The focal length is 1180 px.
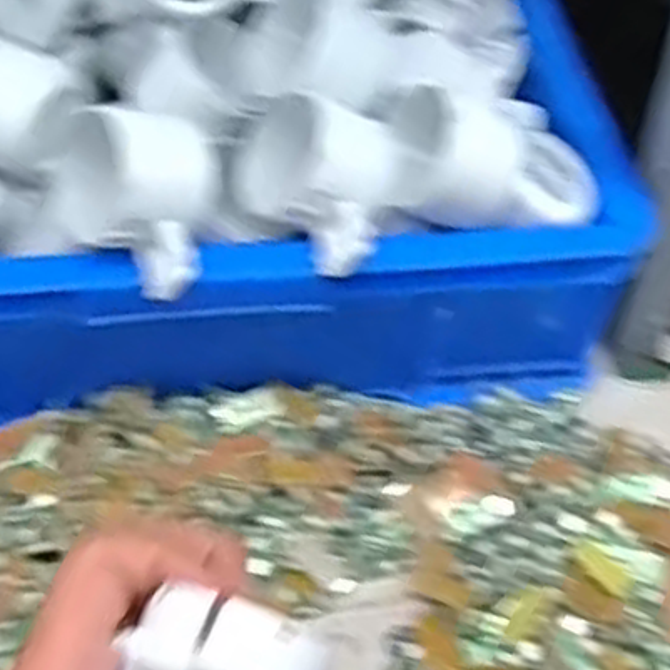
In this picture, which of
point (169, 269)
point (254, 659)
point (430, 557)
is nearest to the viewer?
point (254, 659)

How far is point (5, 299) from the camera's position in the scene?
0.52m

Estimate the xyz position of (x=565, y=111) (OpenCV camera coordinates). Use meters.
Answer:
(0.122, -0.118, 0.620)

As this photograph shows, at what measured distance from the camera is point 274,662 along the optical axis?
0.34 m

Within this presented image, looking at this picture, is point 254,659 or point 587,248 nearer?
point 254,659

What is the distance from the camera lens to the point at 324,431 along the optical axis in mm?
585

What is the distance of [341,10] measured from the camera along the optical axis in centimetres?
52.1

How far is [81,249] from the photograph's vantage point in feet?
1.67

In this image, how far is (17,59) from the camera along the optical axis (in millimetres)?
570

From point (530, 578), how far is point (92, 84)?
323mm

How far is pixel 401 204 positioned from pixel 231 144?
84 mm

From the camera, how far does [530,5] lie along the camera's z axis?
647 mm

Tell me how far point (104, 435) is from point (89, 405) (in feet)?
0.07

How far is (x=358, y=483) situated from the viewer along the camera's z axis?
570 millimetres

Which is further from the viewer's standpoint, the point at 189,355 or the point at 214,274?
the point at 189,355

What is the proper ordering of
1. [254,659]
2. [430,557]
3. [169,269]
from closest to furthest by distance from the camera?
1. [254,659]
2. [169,269]
3. [430,557]

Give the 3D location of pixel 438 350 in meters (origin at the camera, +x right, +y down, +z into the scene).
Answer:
(0.054, 0.008, 0.608)

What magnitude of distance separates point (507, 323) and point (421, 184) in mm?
121

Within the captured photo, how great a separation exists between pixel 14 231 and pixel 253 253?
4.72 inches

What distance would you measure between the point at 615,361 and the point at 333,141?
22.4 cm

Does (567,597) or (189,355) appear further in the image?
(189,355)

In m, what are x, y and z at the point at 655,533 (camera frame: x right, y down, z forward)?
(0.153, 0.095, 0.556)

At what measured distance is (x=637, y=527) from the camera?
1.827 ft
